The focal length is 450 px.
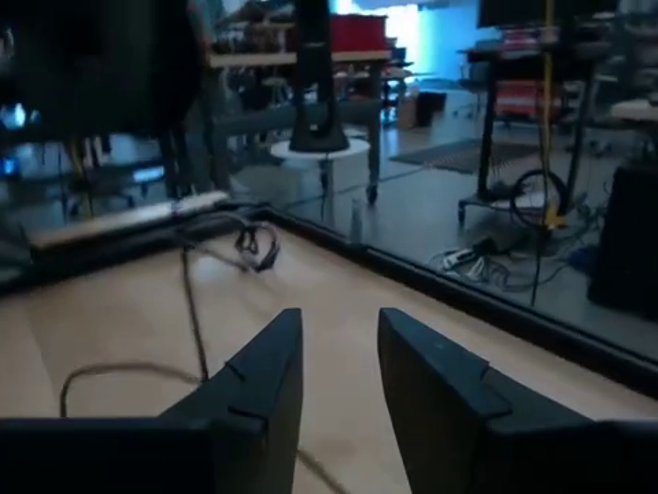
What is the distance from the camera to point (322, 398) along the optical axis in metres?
0.296

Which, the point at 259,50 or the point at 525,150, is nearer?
the point at 259,50

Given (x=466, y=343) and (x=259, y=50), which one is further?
(x=259, y=50)

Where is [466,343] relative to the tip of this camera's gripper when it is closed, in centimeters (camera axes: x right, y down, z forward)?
(10.4, 5.6, 24.5)

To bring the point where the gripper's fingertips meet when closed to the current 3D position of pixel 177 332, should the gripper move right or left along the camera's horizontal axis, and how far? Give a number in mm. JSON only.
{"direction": "left", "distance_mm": 130}

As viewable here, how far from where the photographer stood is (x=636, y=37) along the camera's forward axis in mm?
2147

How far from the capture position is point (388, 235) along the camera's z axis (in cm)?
250.7

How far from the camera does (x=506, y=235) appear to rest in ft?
7.965

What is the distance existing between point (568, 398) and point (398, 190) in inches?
120.49

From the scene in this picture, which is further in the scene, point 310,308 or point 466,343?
point 310,308

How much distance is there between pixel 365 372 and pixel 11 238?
1.350 ft

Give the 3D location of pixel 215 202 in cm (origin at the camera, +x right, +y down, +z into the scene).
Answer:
(-16.0, -6.3, 61.7)

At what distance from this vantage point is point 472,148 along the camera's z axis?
4212mm

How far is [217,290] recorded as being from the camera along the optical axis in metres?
0.435

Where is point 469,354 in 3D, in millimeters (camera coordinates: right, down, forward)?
(25, 19, 81)

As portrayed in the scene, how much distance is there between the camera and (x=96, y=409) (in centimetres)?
28.4

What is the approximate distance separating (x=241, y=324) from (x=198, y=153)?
2.145 metres

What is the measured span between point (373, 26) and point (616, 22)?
1.174m

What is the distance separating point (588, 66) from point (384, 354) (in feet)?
8.460

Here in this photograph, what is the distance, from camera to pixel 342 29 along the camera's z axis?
2437 mm

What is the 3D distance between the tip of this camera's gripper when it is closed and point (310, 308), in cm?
29.5

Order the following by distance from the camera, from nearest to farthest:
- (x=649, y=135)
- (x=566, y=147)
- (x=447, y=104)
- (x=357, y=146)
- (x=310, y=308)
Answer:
(x=310, y=308) < (x=357, y=146) < (x=649, y=135) < (x=566, y=147) < (x=447, y=104)

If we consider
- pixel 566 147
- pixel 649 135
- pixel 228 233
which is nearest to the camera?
pixel 228 233

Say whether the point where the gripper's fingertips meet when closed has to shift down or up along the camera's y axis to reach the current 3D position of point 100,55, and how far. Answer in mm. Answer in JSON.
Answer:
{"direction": "up", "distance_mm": 94}

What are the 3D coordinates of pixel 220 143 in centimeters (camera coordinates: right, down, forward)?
(-56.7, -53.6, 227.4)

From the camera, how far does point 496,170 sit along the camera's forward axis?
3.097 meters

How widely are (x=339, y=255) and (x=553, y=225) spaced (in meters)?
1.978
